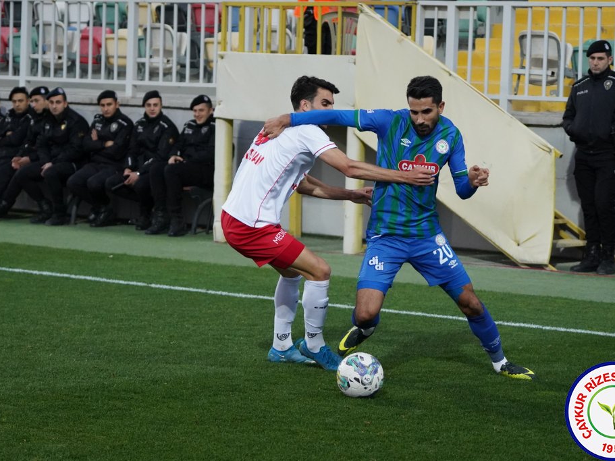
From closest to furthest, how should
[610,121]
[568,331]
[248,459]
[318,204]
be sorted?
[248,459] → [568,331] → [610,121] → [318,204]

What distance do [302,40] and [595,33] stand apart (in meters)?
3.59

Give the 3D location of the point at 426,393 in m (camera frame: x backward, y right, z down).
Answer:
(-6.06, 0.68, 0.93)

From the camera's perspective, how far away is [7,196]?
585 inches

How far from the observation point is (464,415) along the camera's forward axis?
5590 millimetres

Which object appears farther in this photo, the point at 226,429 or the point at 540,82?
the point at 540,82

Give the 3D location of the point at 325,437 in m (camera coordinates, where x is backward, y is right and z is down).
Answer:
(-5.16, 0.09, 1.00)

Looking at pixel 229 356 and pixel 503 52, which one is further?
pixel 503 52

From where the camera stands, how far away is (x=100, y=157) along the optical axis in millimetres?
14536

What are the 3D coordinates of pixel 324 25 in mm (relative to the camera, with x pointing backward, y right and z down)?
(-12506, 198, -2401)

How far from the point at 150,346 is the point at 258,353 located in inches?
29.1

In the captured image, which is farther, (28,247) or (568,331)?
(28,247)

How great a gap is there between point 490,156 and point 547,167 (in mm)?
611

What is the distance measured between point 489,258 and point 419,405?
6488 millimetres

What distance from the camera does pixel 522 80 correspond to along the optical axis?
1280 centimetres

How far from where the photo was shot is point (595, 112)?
419 inches

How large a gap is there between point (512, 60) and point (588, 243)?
2.38m

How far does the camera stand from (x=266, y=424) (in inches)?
211

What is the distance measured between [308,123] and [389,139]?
0.53 meters

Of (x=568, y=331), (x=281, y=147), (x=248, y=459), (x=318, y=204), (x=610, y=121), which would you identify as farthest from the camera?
(x=318, y=204)

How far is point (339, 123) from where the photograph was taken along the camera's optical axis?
625cm

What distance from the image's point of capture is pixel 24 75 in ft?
53.2

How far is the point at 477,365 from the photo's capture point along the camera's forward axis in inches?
267
